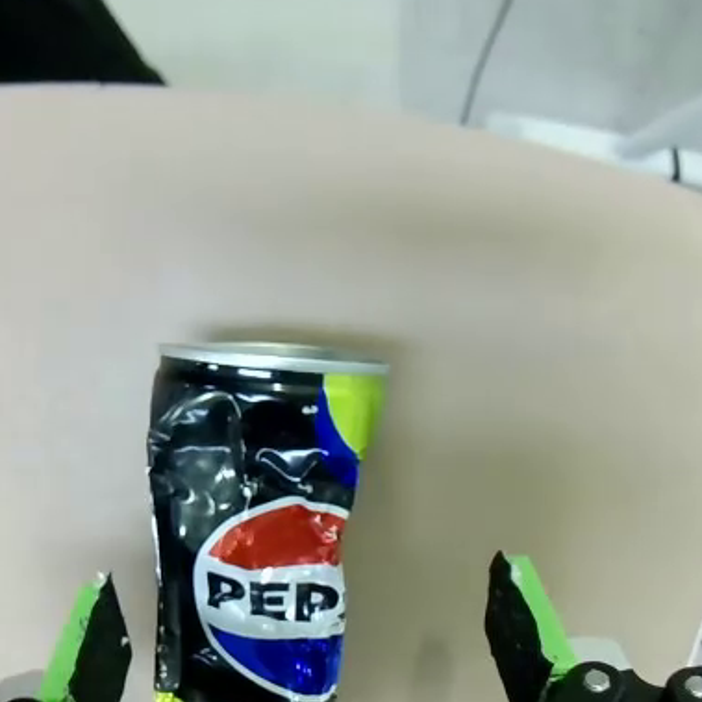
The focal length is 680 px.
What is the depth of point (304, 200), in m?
0.170
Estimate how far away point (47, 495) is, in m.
0.186
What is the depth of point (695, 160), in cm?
96.6
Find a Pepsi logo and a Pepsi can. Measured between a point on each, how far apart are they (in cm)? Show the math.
Pepsi logo: pixel (267, 575), depth ≈ 13.7 cm
Pepsi can: pixel (260, 436), depth ≈ 13.2 cm
Offset in the image plane ≈ 2.9 cm
Depth offset = 13.7 - 13.2 = 0.5 cm
Straight-line distance = √(offset in the image plane² + depth offset²) = √(2.9² + 0.5²) = 2.9 cm
